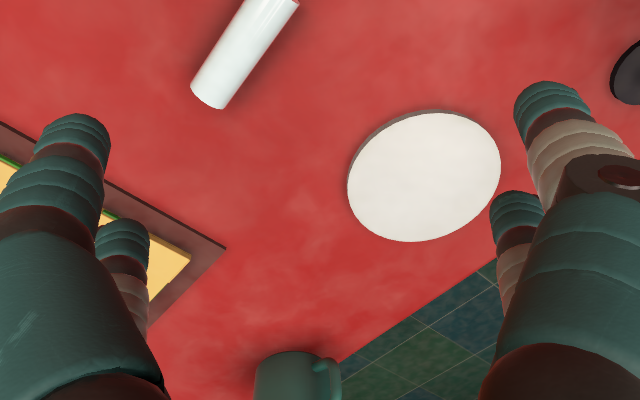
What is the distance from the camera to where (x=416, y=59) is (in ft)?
0.88

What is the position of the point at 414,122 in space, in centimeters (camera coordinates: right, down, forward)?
(6.6, -5.4, 28.5)

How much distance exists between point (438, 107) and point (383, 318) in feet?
0.77

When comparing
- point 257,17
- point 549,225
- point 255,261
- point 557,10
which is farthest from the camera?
point 255,261

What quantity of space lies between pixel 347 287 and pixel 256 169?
156 mm

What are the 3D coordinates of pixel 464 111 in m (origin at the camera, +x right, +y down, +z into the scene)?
(0.104, -0.064, 0.291)

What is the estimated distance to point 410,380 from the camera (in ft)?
6.18

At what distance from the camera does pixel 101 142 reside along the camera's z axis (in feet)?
0.35

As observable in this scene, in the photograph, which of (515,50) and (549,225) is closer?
(549,225)

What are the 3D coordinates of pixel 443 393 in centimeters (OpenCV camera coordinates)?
(59.9, 93.9, 196.6)

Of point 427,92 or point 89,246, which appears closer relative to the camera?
point 89,246

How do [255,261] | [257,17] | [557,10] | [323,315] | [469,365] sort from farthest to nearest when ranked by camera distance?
[469,365] → [323,315] → [255,261] → [557,10] → [257,17]

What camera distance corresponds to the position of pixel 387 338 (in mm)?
1687

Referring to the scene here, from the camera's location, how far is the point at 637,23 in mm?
261

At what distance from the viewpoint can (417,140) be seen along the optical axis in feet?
0.95

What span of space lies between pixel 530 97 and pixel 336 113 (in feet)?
0.62

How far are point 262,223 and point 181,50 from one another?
0.487 feet

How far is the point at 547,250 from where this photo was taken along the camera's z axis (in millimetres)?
61

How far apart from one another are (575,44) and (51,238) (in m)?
0.31

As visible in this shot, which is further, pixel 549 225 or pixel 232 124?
pixel 232 124

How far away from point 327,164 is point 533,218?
201 mm

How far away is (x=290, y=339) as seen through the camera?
438 millimetres

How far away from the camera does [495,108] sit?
291mm
